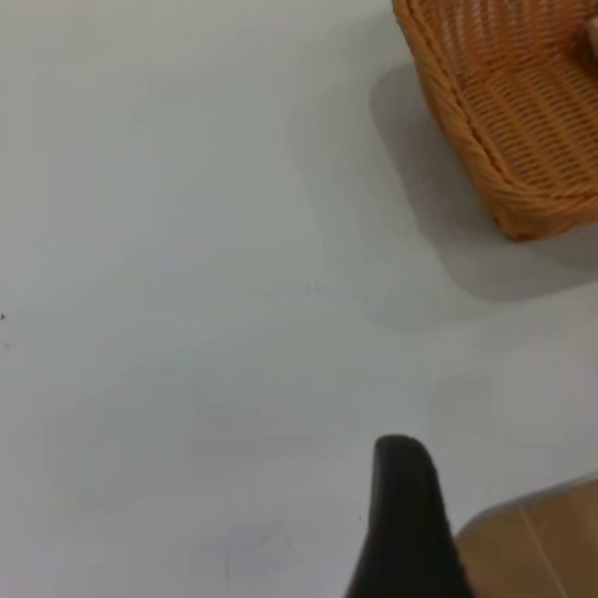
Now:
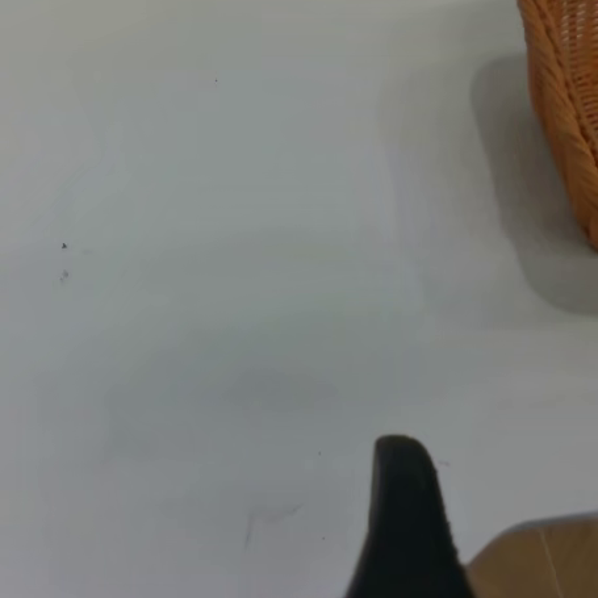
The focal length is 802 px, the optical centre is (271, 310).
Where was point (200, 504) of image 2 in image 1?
[173, 548]
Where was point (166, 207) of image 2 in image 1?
[95, 262]
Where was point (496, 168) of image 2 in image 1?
[405, 175]
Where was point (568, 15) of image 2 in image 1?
[447, 21]
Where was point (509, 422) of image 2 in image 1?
[455, 416]
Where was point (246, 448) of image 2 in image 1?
[209, 486]
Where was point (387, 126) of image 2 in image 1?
[296, 151]
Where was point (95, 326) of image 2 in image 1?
[42, 391]
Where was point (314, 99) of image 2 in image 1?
[223, 134]
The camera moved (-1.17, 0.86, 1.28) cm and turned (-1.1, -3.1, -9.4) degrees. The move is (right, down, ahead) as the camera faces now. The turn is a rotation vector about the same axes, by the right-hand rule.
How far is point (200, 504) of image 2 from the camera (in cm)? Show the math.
Same point in image 1: (173, 548)
Lens distortion: small
Without the rotation = (173, 548) rotated by (1.1, 3.1, 9.4) degrees = (181, 515)
Disparity in x = 181 - 200 = -19 px
Pixels from centre = 181 - 271 = -90 px
Depth = (focal length · move right - pixels from centre · move ahead) / disparity = (802 · (-1.17) - (-90) · 1.28) / (-19) = (-938.34 - (-115.2)) / (-19) = -823.14 / (-19) = 43.3 cm
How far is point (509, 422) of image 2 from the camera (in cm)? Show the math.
Same point in image 1: (455, 416)
Lens distortion: small
Without the rotation = (455, 416) rotated by (1.1, 3.1, 9.4) degrees = (482, 434)
Disparity in x = 482 - 509 = -27 px
Pixels from centre = 482 - 271 = 211 px
Depth = (focal length · move right - pixels from centre · move ahead) / disparity = (802 · (-1.17) - 211 · 1.28) / (-27) = (-938.34 - 270.08) / (-27) = -1208.42 / (-27) = 44.8 cm
